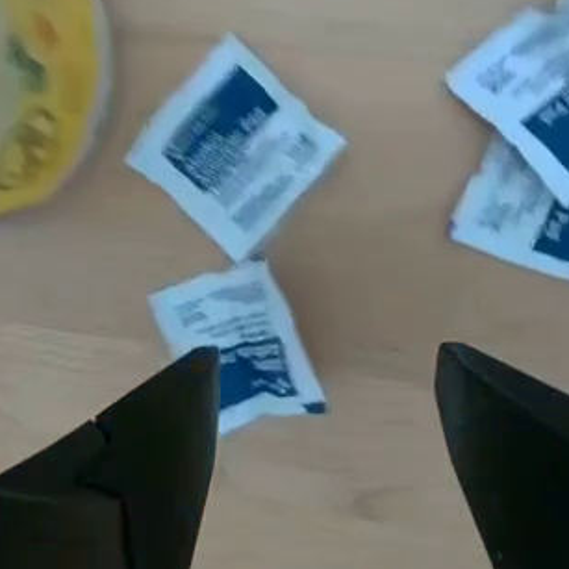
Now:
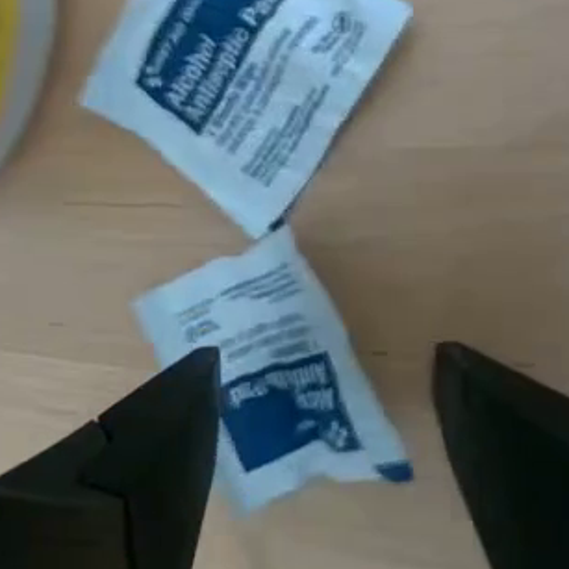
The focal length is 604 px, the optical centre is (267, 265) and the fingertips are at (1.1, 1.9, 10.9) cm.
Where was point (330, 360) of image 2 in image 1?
[281, 340]
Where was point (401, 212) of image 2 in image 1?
[328, 254]
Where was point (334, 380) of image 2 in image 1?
[283, 353]
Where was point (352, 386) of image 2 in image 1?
[294, 356]
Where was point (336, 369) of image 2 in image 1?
[284, 346]
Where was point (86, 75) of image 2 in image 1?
[131, 145]
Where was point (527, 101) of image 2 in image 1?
[402, 199]
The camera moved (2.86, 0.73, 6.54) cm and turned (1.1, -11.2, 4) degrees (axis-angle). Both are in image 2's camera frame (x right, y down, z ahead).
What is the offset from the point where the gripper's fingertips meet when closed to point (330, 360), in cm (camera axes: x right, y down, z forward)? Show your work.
In image 1: (281, 340)
Lens distortion: small
With the camera's turn undone = (281, 340) rotated by (-1.1, 11.2, -4) degrees = (407, 348)
Parallax in x = 407 - 330 = 77 px
Pixels from centre = 407 - 267 = 140 px
Depth = (focal length · move right - pixels from centre · move ahead) / parallax = (604 · 2.86 - 140 · 6.54) / 77 = (1727.44 - 915.6) / 77 = 811.84 / 77 = 10.5 cm
Right of the camera = (x - centre x) · depth / focal length = (330 - 267) · 10.5 / 604 = 1.1 cm
Down from the camera = (y - centre y) · depth / focal length = (360 - 265) · 10.5 / 604 = 1.7 cm
Offset = (right, down, depth) - fingertips = (1.1, 1.7, 10.5) - (1.1, 1.9, 10.9) = (0.0, -0.2, -0.4) cm
Would the fingertips close on that exact spot? yes
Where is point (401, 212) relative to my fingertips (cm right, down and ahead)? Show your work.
In image 1: (328, 254)
Lens distortion: small
With the camera's turn undone = (328, 254) rotated by (-1.1, 11.2, -4) degrees = (451, 257)
Parallax in x = 451 - 401 = 50 px
Pixels from centre = 451 - 267 = 184 px
Depth = (focal length · move right - pixels from centre · move ahead) / parallax = (604 · 2.86 - 184 · 6.54) / 50 = (1727.44 - 1203.36) / 50 = 524.08 / 50 = 10.5 cm
Right of the camera = (x - centre x) · depth / focal length = (401 - 267) · 10.5 / 604 = 2.3 cm
Down from the camera = (y - centre y) · depth / focal length = (212 - 265) · 10.5 / 604 = -0.9 cm
Offset = (right, down, depth) - fingertips = (2.3, -0.9, 10.5) - (1.1, 1.9, 10.9) = (1.2, -2.8, -0.4) cm
Would the fingertips close on that exact spot? no
